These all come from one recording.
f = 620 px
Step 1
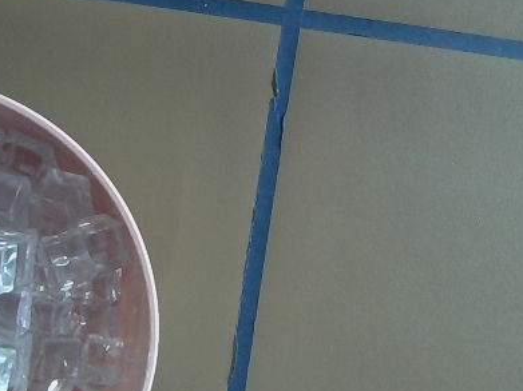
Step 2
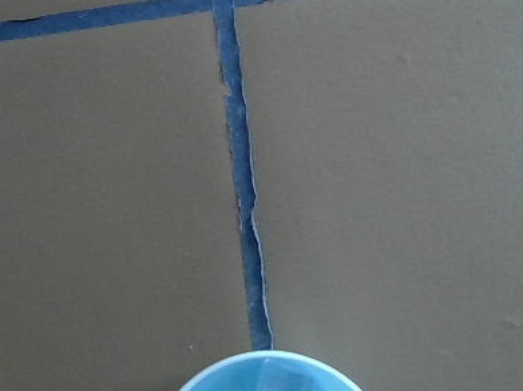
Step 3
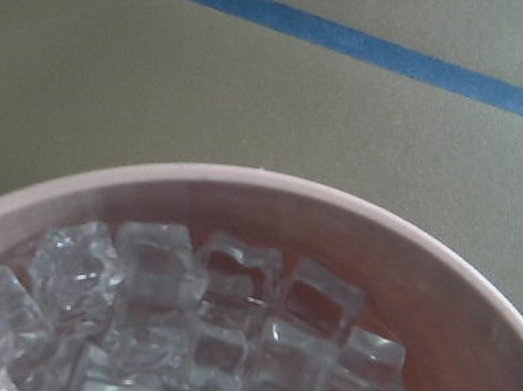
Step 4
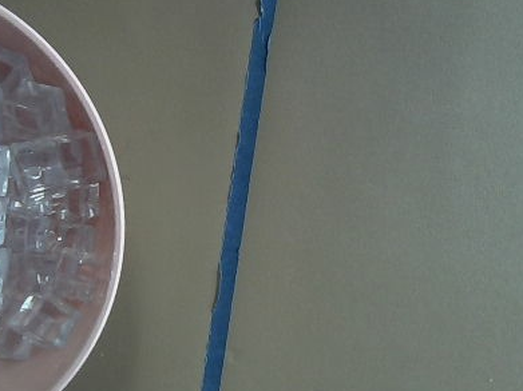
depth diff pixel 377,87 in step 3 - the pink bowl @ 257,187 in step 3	105 millimeters
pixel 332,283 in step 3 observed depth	186 millimeters
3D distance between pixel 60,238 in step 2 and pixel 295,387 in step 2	124 millimeters
